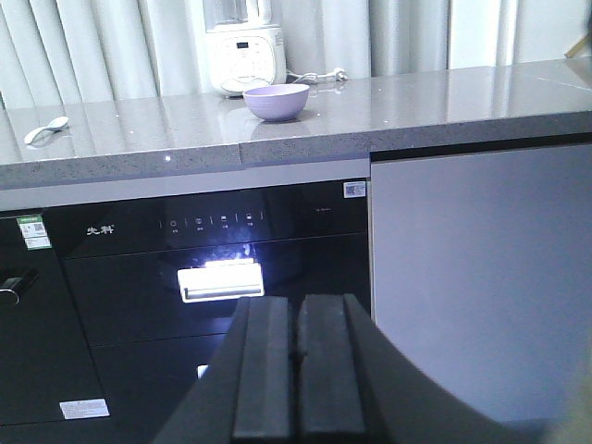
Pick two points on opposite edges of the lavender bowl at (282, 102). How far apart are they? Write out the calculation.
True size ≈ 11.6 cm
Edge pixels: (247, 106), (306, 100)
Size in pixels = √((306 - 247)² + (106 - 100)²) = 59 px
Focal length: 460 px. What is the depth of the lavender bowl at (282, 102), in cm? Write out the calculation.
Depth = focal length × true size / size in pixels = 460 × 11.6 / 59 = 90.4 cm
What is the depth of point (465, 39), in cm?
134.5
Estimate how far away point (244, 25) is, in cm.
118.2
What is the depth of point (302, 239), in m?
0.880
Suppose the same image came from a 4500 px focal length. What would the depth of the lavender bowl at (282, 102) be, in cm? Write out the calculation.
Depth = focal length × true size / size in pixels = 4500 × 11.6 / 59 = 884.7 cm
